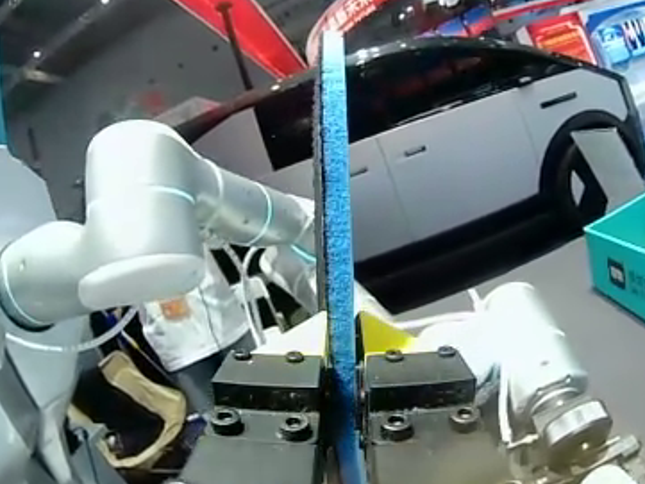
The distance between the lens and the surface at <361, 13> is 5.44 meters.
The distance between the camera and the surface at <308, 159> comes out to 2.59 meters.
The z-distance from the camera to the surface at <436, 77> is 2.39 meters.
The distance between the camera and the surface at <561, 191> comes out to 2.29 meters.
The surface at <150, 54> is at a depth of 5.63 meters.
